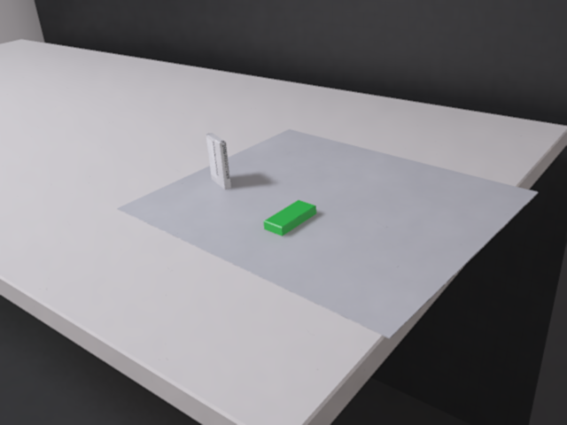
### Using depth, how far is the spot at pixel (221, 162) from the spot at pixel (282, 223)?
133 millimeters

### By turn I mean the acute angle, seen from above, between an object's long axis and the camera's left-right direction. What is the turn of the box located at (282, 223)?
50°

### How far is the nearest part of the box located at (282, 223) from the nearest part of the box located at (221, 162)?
102 millimeters

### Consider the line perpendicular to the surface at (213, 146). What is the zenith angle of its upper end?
89°

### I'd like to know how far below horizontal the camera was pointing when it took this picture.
29°

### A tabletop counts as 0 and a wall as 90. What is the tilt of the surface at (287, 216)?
1°

